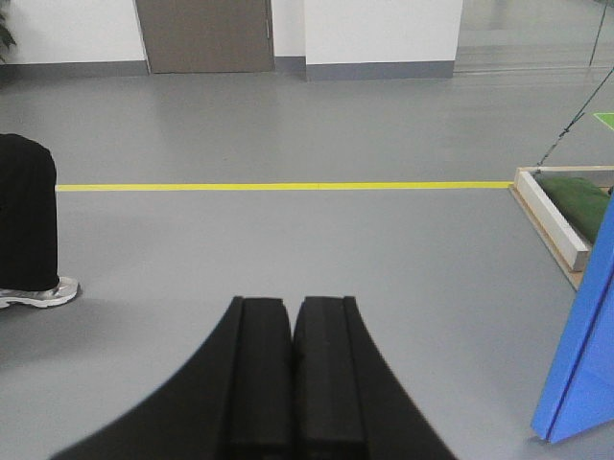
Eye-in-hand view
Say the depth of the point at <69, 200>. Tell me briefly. Looks like 6.4 feet.
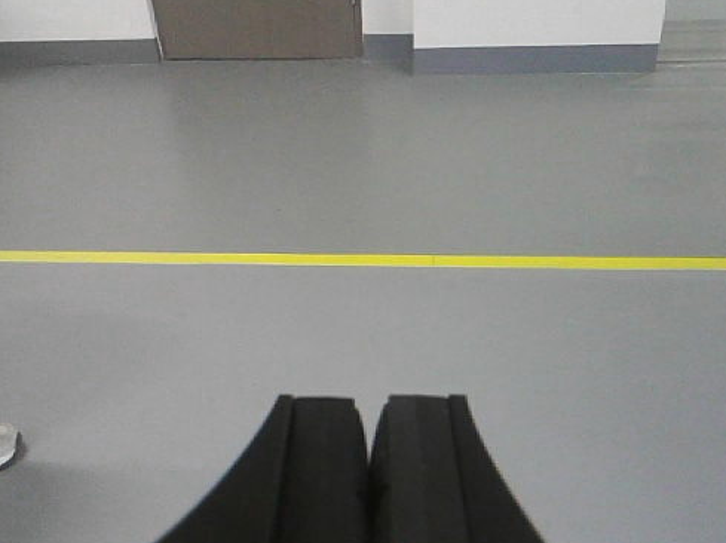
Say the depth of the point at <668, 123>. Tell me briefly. Looks like 7.9 feet.
